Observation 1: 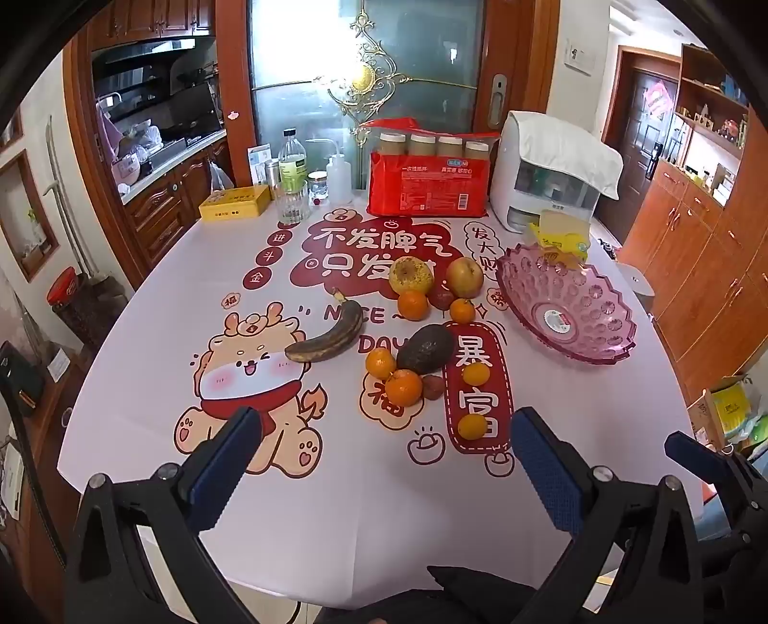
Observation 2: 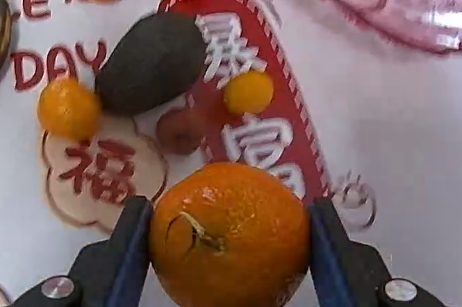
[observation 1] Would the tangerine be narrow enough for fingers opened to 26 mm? no
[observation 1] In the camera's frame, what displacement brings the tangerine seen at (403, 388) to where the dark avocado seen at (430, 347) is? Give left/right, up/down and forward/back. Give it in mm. 35 mm right, 46 mm up, 24 mm forward
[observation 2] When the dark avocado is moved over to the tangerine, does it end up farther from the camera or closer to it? closer
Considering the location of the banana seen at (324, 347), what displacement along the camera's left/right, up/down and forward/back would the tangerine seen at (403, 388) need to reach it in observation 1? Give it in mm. 101 mm left, 45 mm up, 45 mm forward
